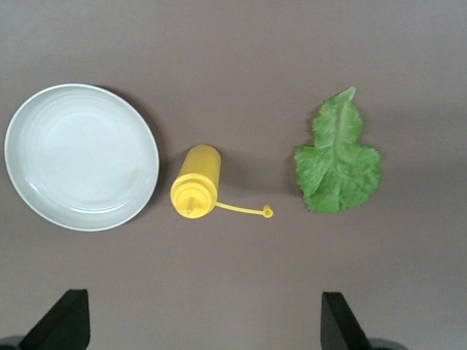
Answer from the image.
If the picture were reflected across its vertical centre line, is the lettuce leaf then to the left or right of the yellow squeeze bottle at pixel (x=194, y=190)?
Left.
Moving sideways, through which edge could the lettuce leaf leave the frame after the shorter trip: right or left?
Right.
